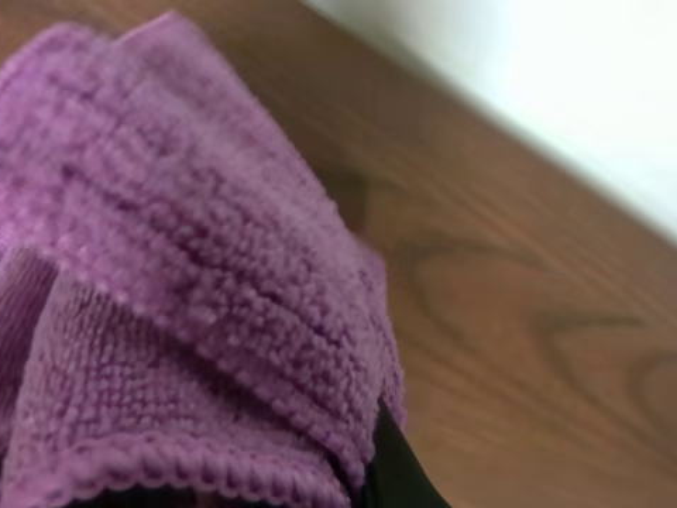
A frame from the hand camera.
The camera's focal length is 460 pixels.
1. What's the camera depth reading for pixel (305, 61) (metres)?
0.243 m
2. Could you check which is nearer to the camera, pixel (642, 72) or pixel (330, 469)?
pixel (330, 469)
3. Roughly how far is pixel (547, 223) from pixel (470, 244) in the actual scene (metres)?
0.065 m
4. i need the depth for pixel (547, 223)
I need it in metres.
0.301 m
